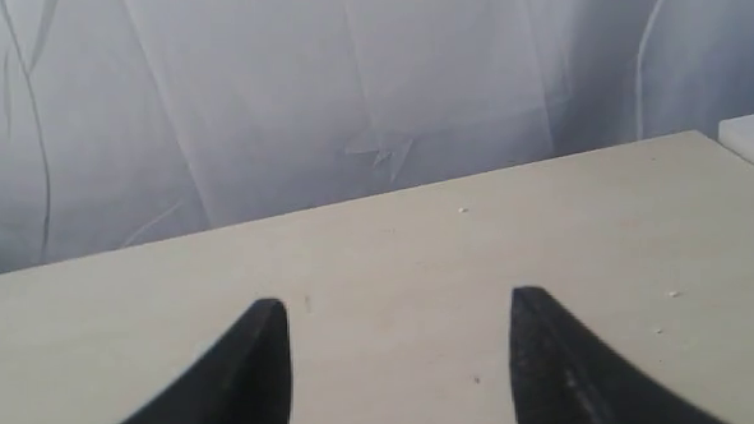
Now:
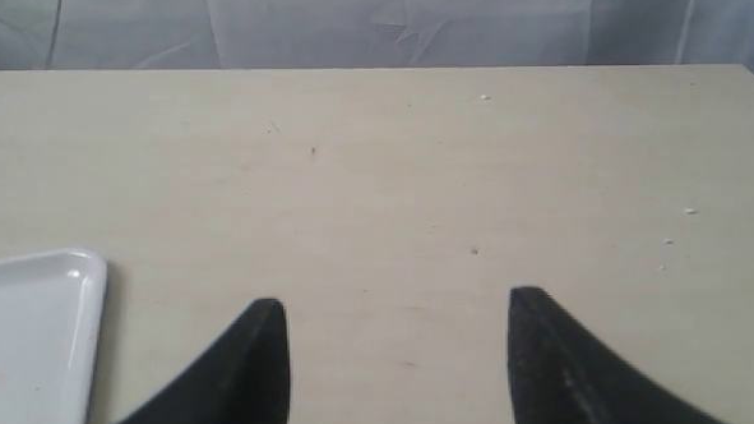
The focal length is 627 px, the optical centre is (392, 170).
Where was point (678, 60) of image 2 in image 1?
[639, 134]
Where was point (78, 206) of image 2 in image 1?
[86, 403]
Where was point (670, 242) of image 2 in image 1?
[661, 329]
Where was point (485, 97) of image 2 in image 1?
[462, 210]
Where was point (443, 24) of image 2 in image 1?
[412, 143]
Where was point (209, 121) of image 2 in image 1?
[204, 286]
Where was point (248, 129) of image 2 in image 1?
[241, 287]
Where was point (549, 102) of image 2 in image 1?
[523, 204]
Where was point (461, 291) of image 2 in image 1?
[469, 423]
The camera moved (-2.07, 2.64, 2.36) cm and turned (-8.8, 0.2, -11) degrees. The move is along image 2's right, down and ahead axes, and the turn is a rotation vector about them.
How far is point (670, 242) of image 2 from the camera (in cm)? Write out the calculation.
Same point in image 1: (661, 329)
Lens distortion: small
Corrected for the turn = (661, 329) rotated by (8.8, -0.2, 11) degrees = (625, 276)
Disparity in x = 625 − 670 = -45 px
Pixels from centre = 625 − 392 = 233 px
Depth = (focal length × move right − pixels from centre × move ahead) ÷ disparity = (627 × (-2.07) − 233 × 2.36) ÷ (-45) = (-1297.89 − 549.88) ÷ (-45) = -1847.77 ÷ (-45) = 41.1 cm
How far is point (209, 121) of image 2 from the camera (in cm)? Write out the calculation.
Same point in image 1: (204, 286)
Lens distortion: small
Corrected for the turn = (204, 286) rotated by (8.8, -0.2, 11) degrees = (195, 151)
Disparity in y = 151 − 121 = 30 px
Pixels from centre = 151 − 170 = -19 px
Depth = (focal length × move down − pixels from centre × move ahead) ÷ disparity = (627 × 2.64 − (-19) × 2.36) ÷ 30 = (1655.28 − (-44.84)) ÷ 30 = 1700.12 ÷ 30 = 56.7 cm
